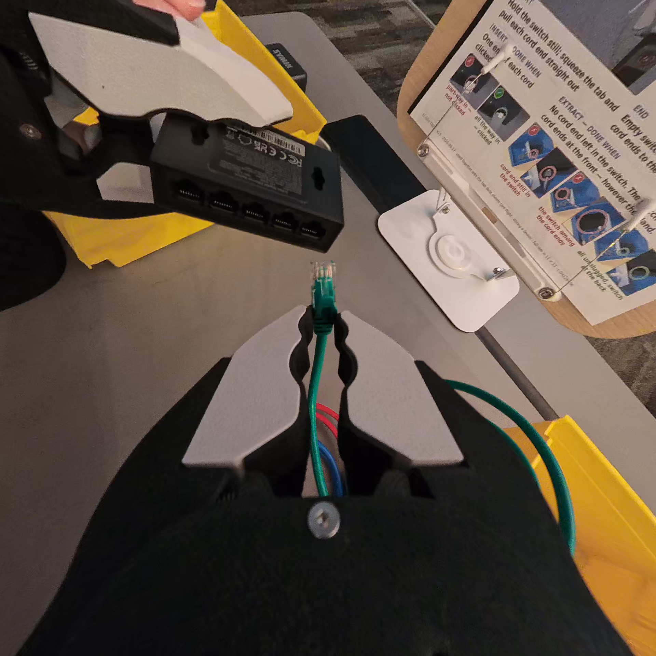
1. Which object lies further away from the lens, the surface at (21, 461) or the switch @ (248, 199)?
the surface at (21, 461)
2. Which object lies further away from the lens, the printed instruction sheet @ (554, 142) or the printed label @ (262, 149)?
the printed instruction sheet
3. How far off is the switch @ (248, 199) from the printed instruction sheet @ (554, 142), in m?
0.279 meters
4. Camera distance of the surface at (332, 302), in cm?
13.5 centimeters
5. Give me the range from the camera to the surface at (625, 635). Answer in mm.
268 millimeters
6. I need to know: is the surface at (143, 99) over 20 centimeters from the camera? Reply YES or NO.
NO
